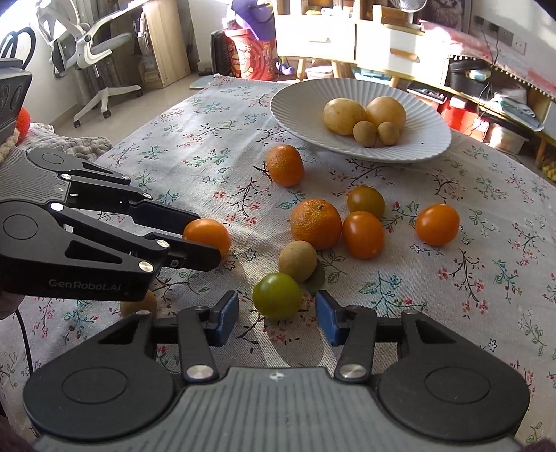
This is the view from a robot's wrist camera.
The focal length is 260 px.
<question>Pixel 166,225 closer than 3 inches to the lens? Answer yes or no.</question>
<answer>No</answer>
<question>How far back from the lens is pixel 229,215? Use inches. Roughly is fine.</question>
<answer>Approx. 8 inches</answer>
<question>How far apart are pixel 164,30 and pixel 370,172 in real space, point to point? Use inches. Roughly is fine.</question>
<answer>Approx. 73 inches</answer>
<question>Looking at this photo, what's the depth of pixel 164,30? Use inches. Roughly is fine.</question>
<answer>Approx. 47 inches</answer>
<question>Depth order question: does pixel 402,300 come after pixel 231,244 going away from the camera? Answer yes or no.</question>
<answer>No</answer>
<question>From this vantage point, how far off is pixel 231,31? Use inches. Roughly is fine.</question>
<answer>Approx. 40 inches</answer>
